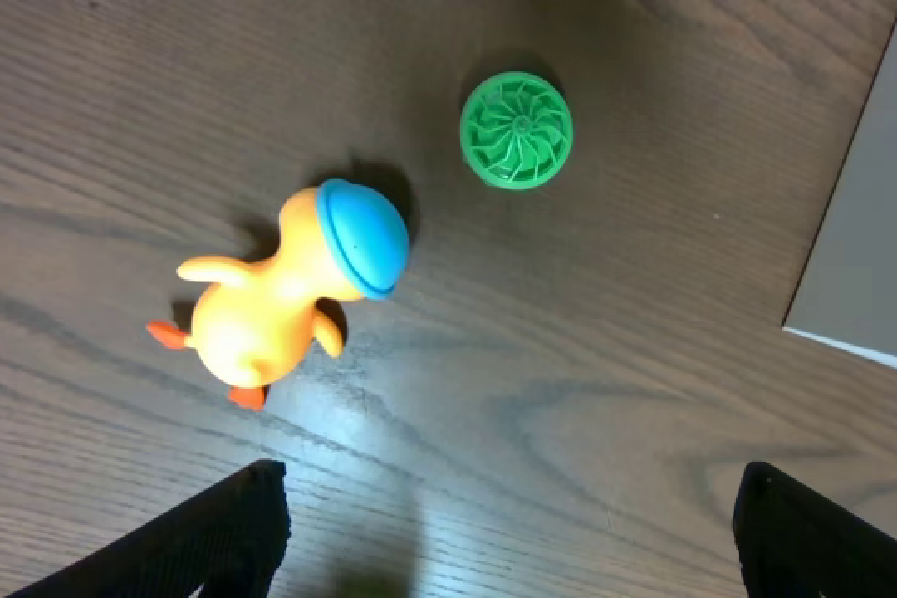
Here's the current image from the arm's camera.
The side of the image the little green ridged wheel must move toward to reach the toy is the left.
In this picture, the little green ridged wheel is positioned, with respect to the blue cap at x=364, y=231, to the right.
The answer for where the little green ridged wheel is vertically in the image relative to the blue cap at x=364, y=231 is up.
